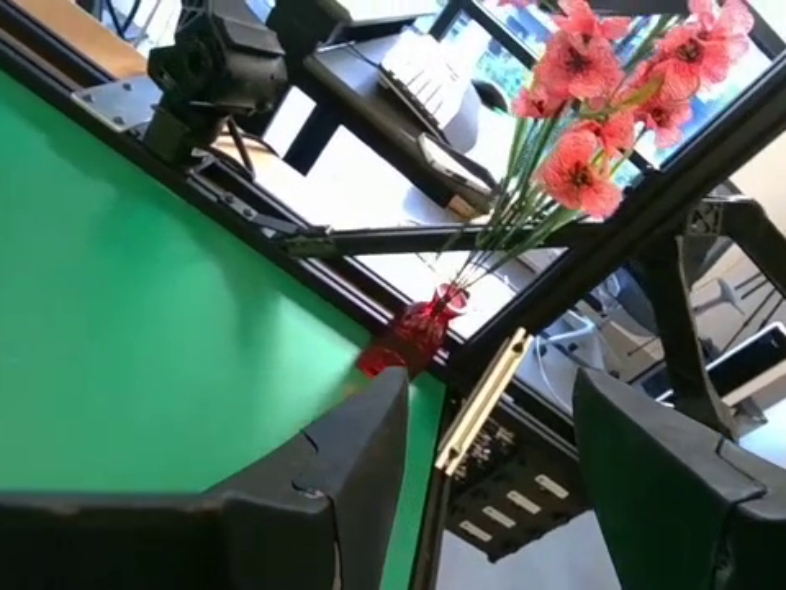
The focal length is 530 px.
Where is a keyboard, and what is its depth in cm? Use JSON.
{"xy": [424, 79], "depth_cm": 95.4}
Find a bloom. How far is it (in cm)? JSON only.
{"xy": [577, 182], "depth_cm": 28.0}
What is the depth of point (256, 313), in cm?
46.3
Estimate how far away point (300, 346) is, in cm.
47.1
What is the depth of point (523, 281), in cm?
53.7
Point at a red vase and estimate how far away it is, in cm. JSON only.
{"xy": [406, 346], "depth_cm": 52.2}
